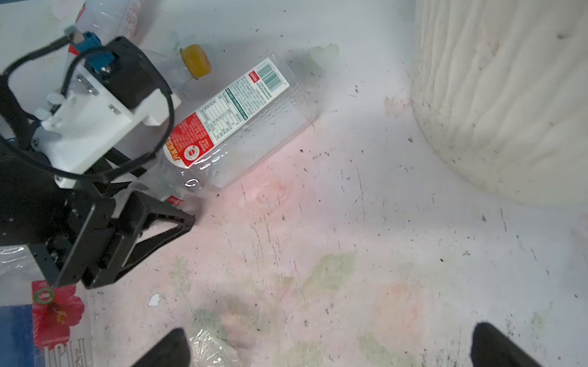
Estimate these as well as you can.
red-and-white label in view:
Yes
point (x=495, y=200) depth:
232 mm
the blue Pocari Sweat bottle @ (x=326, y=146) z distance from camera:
Can't see any blue Pocari Sweat bottle
